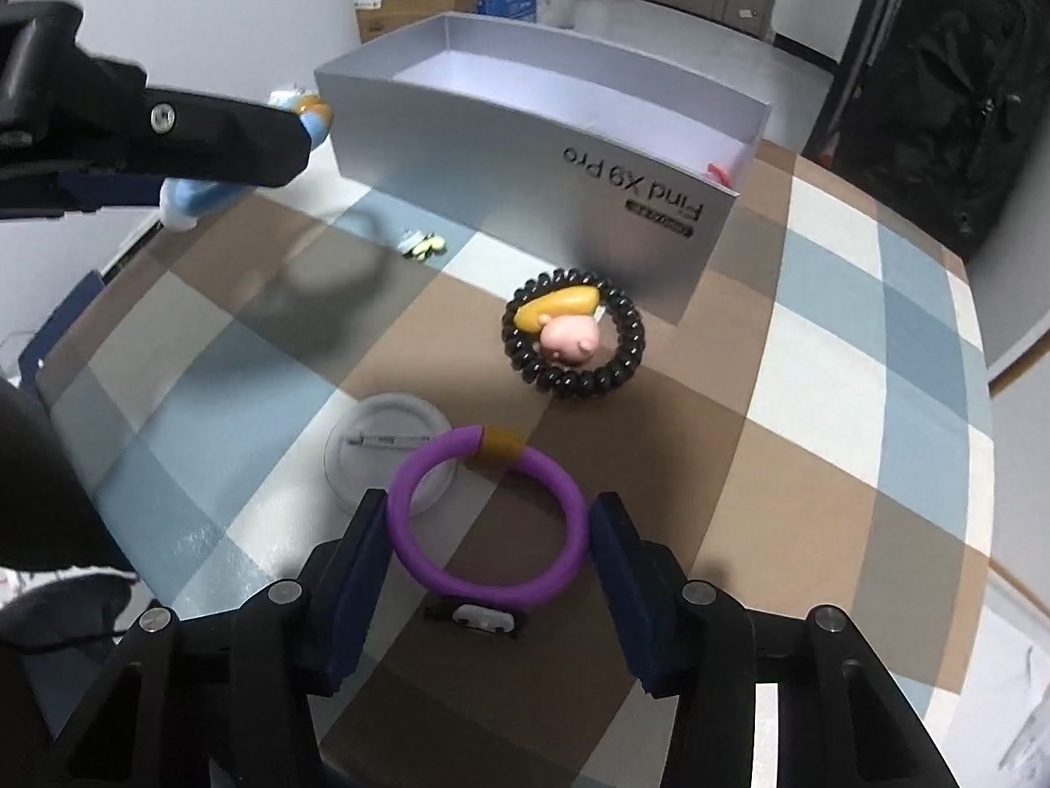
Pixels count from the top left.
Q: Does the pink charm near column 573, row 333 have a width above 30 millimetres? True or false?
A: False.
Q: Picture-wise, is the small white charm near column 482, row 619 up or down from the pink charm near column 573, row 333?
A: Down.
